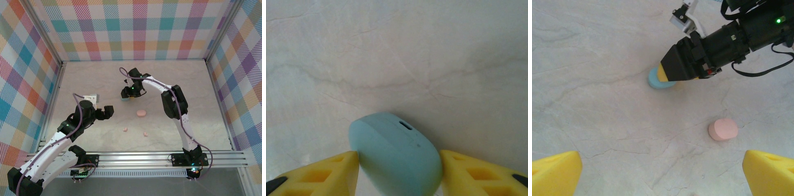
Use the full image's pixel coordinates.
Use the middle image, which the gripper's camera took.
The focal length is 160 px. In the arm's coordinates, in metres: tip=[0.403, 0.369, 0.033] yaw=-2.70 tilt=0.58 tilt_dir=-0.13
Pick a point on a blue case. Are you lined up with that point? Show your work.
Blue case: pixel (394, 155)
Spot straight below the gripper: (397, 159)
Offset right in the image ≈ 0.006 m
Offset up in the image ≈ 0.010 m
Image right, in the arm's axes = (cos(yaw), sin(yaw)) = (cos(-2.70), sin(-2.70)) = (-0.904, -0.427)
Image up, in the arm's axes = (-sin(yaw), cos(yaw)) = (0.427, -0.904)
Move = offset right × image right + offset up × image up = 0.006 × (-0.904, -0.427) + 0.010 × (0.427, -0.904) = (-0.001, -0.012) m
Target = tip + move = (0.403, 0.369) + (-0.001, -0.012) = (0.402, 0.357) m
Length of the move = √((-0.001)² + (-0.012)²) = 0.012 m
Lined up (within 0.02 m)? 0.012 < 0.02, so yes
